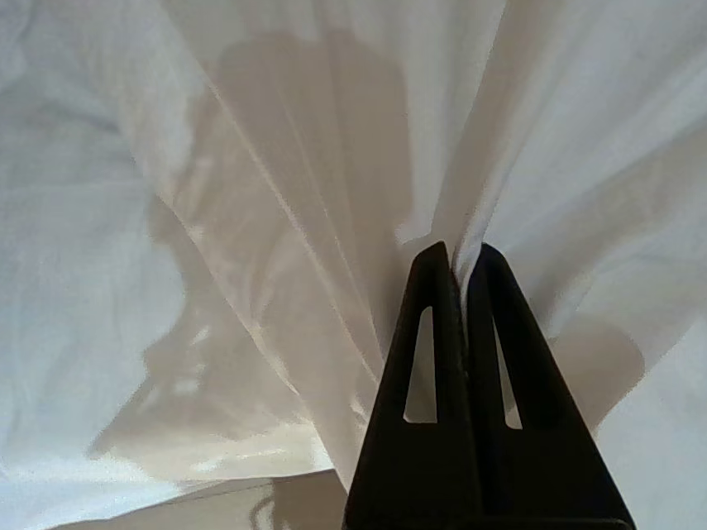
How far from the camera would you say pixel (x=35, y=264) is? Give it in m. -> Pixel (x=35, y=264) sits about 0.285 m away.
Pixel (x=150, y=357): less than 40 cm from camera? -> Yes
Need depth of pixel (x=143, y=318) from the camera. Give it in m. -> 0.282 m.
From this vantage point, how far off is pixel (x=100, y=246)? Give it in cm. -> The camera is 28.5 cm from pixel (x=100, y=246).
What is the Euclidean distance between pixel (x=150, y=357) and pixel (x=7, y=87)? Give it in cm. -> It comes to 16.7 cm.
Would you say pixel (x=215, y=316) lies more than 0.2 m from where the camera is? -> Yes
